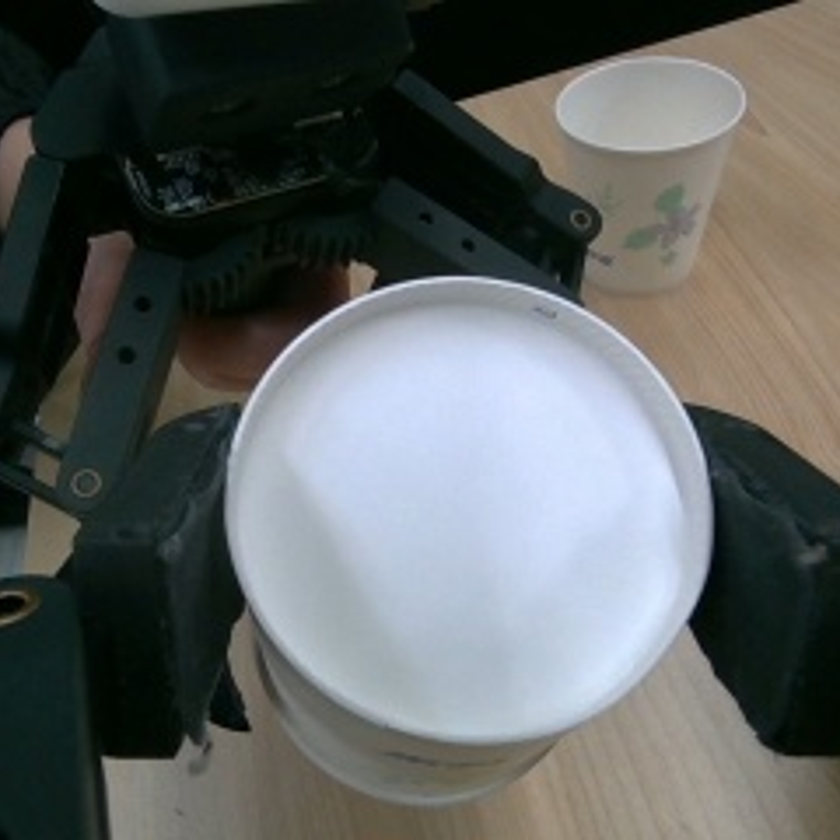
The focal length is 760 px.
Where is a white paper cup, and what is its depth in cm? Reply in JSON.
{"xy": [470, 495], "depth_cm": 8.4}
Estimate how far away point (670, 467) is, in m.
0.084
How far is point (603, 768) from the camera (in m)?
0.223
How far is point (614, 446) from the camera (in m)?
0.085
